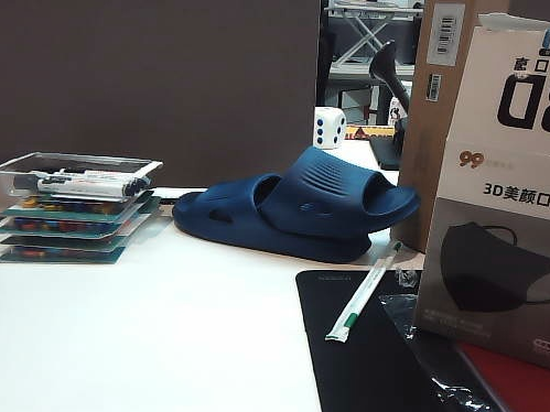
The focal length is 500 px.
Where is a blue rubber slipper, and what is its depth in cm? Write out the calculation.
Position in the image: (325, 197)
Endpoints: (279, 181), (391, 225)
Size in pixels = √((391 - 279)² + (225 - 181)²) = 120 px
Physical size ≈ 13.7 cm
Depth = focal length · physical size / size in pixels = 500 · 13.7 / 120 = 57.1 cm
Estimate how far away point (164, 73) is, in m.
0.69
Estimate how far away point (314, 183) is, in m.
0.57
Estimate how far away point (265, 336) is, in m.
0.44
